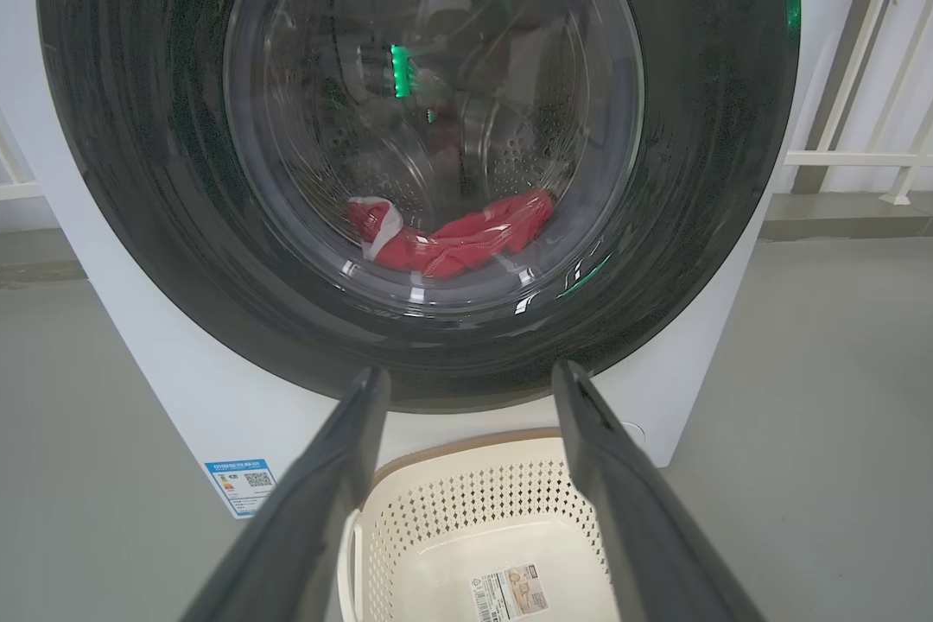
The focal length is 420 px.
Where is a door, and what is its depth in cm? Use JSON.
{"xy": [148, 172], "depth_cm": 26.9}
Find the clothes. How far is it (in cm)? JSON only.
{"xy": [450, 242], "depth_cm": 43.7}
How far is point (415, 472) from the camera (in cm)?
46.4
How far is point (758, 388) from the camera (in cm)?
71.2
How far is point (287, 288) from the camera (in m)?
0.336
